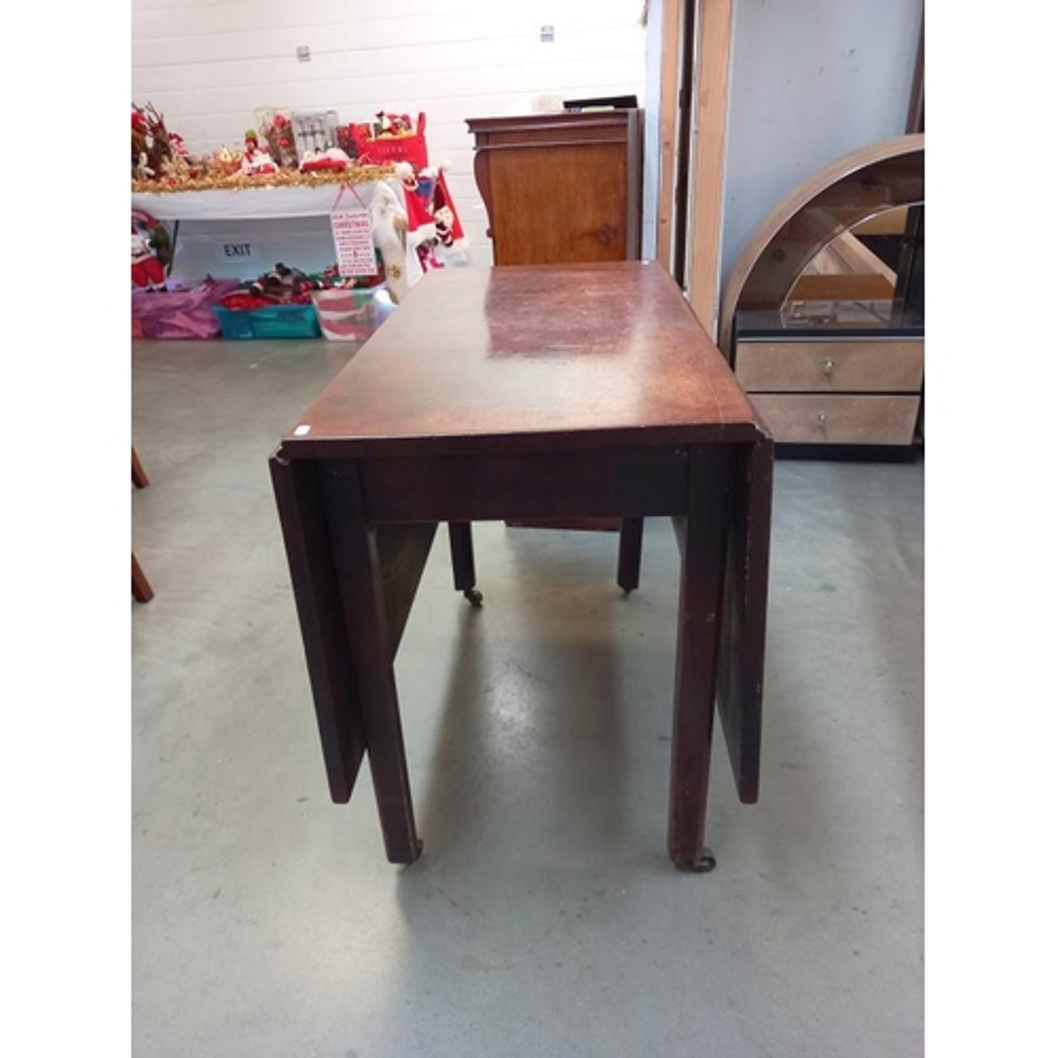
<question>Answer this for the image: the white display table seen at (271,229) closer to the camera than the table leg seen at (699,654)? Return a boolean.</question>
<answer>False</answer>
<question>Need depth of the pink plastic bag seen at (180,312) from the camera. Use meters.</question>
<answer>4.508 meters.</answer>
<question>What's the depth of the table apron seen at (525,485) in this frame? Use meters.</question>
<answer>1.242 meters.</answer>
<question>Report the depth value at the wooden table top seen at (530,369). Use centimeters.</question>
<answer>136.2 centimeters.</answer>
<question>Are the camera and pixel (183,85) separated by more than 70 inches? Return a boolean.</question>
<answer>True</answer>
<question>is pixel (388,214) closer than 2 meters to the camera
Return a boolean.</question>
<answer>False</answer>
